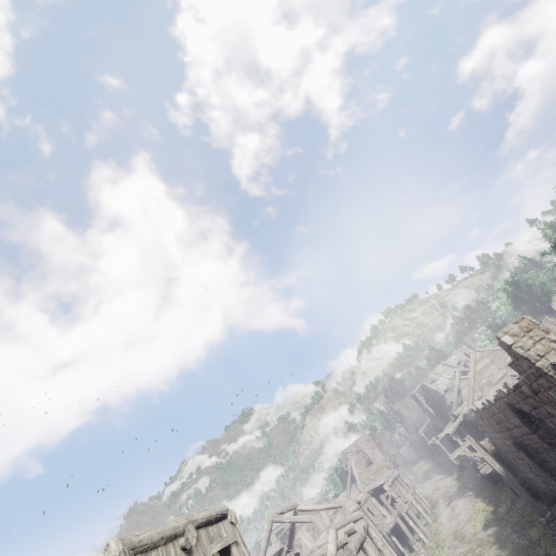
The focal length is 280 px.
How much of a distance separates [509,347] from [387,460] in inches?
1911

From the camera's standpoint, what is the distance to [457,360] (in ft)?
141

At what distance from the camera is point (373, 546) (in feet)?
67.6

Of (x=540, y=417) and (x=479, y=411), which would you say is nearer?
(x=540, y=417)

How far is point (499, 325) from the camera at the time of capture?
34812 mm

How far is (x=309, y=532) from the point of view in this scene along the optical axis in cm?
2458

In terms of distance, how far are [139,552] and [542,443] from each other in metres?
16.1

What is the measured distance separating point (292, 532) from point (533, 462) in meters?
21.1

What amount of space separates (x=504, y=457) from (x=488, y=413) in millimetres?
5702

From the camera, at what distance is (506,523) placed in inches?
677

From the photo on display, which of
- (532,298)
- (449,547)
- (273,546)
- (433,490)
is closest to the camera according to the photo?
(449,547)

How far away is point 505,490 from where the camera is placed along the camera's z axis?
64.7 feet

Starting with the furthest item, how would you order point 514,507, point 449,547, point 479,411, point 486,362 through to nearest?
point 486,362 → point 449,547 → point 514,507 → point 479,411

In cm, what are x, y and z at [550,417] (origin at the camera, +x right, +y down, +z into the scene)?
(1023, 524, 1044)

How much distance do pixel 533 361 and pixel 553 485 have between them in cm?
1048

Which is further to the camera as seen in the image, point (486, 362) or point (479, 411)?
point (486, 362)

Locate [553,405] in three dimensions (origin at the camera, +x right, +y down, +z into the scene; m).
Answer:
(9.68, 4.47, 9.76)

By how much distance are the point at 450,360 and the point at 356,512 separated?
36.0 meters

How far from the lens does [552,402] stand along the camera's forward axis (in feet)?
31.8

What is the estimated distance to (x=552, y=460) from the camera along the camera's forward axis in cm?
1259

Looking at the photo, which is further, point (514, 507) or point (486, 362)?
point (486, 362)

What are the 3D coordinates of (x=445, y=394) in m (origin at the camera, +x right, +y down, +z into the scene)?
(23.65, 16.52, 39.31)

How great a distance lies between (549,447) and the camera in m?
12.1
